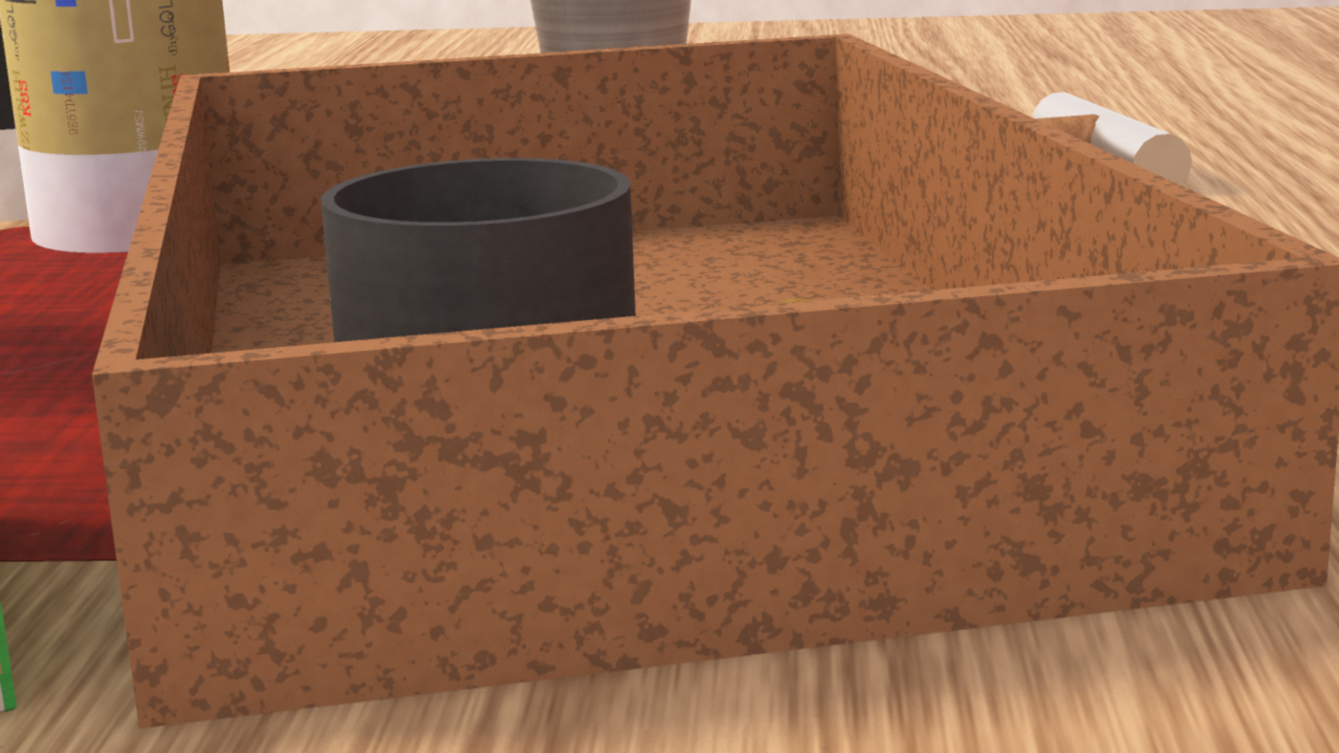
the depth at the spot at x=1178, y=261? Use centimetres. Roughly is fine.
47 cm
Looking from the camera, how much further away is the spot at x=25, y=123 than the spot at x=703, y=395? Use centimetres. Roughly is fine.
38 cm
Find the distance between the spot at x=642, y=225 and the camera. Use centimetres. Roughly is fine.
76 cm
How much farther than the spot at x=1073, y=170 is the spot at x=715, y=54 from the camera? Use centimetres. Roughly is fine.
21 cm
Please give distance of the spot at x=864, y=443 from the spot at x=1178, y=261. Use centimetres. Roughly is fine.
12 cm
